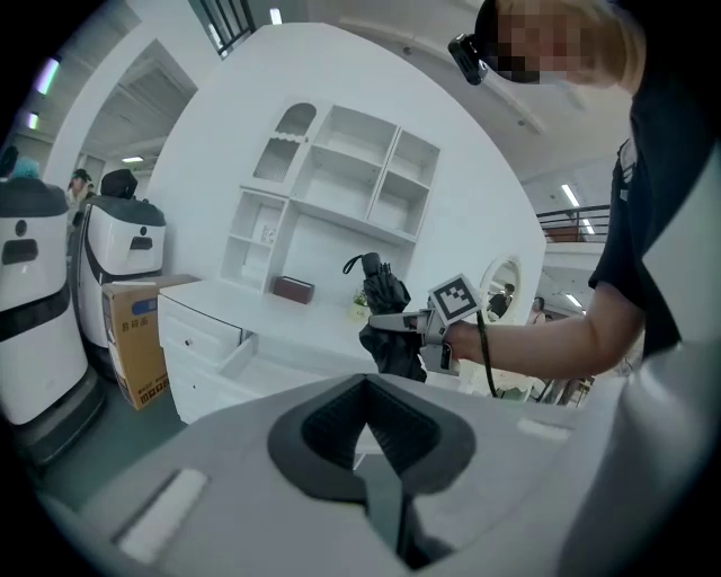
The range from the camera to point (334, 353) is 53.2 centimetres.
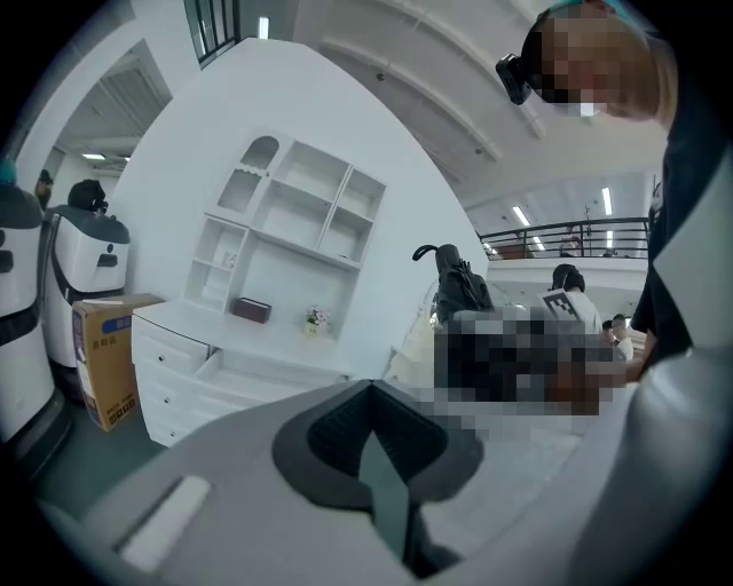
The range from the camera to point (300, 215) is 110.5 centimetres.
